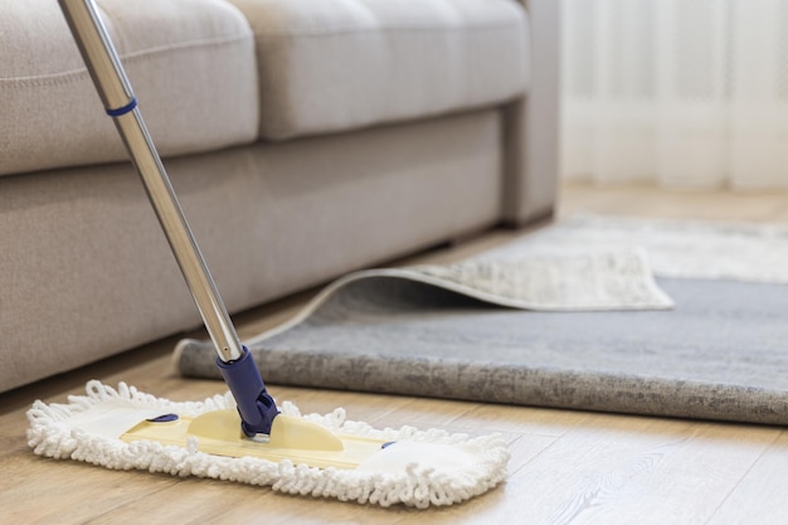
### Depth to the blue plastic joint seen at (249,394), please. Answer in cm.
About 169cm.

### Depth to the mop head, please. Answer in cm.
About 162cm.

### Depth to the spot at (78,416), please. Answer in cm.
About 185cm.

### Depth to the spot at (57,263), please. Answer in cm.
About 200cm.

